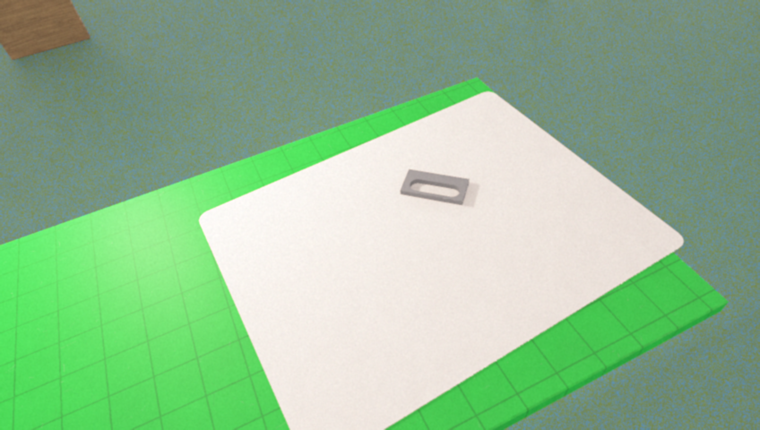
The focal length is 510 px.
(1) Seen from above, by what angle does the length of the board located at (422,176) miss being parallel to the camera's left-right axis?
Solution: around 18°
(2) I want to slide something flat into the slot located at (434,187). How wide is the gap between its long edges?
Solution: around 0.026 metres
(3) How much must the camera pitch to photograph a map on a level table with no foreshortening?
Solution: around 42°
